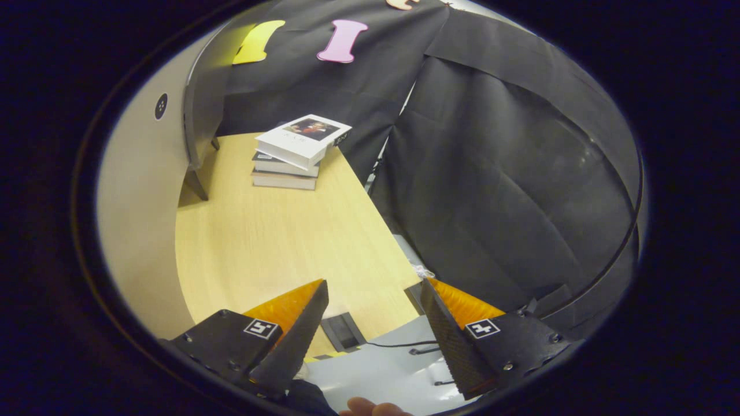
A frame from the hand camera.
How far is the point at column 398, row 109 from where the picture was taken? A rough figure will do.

That's 35 inches.

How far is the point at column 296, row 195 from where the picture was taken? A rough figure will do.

That's 16 inches.

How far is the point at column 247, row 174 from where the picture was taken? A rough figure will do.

That's 15 inches.

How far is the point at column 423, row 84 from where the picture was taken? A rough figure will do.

That's 29 inches.

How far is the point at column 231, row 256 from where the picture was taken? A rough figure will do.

That's 10 inches.

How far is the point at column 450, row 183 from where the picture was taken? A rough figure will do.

That's 35 inches.

